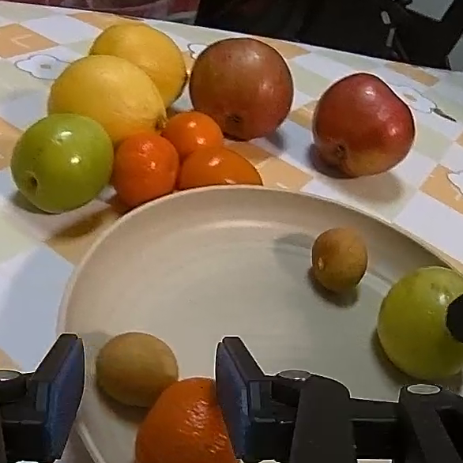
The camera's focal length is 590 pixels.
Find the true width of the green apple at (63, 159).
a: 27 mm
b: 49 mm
b

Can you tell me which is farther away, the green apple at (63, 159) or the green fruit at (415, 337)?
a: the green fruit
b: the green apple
b

